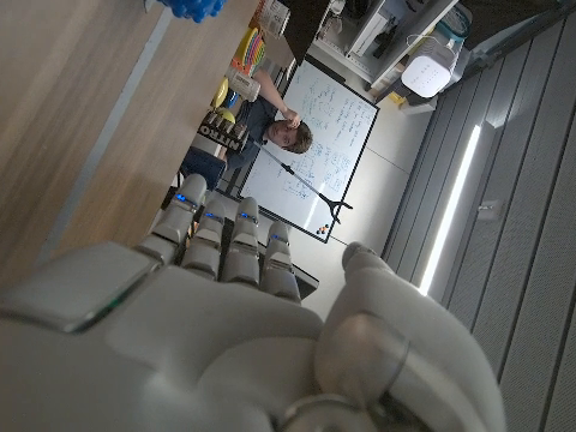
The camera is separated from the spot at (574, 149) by 1.34 m.
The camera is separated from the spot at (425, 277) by 1.74 m.
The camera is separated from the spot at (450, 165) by 2.11 m.
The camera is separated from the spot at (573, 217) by 1.22 m.
